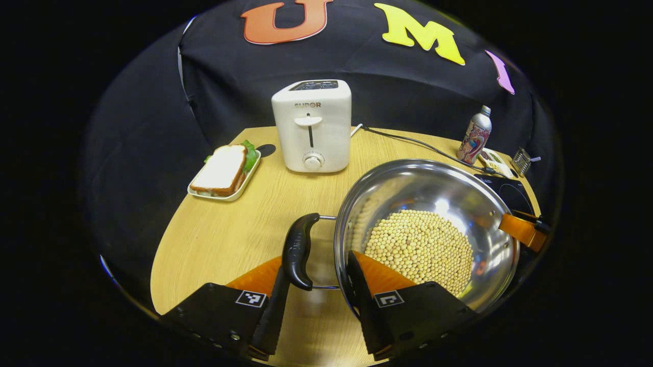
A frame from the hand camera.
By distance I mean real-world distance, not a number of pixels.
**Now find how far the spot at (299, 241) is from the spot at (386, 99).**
54.6 cm

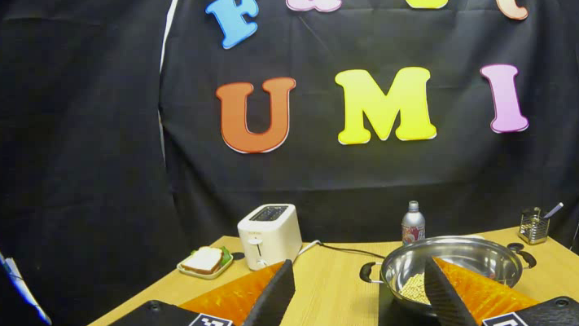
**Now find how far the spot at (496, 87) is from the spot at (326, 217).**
82.1 cm

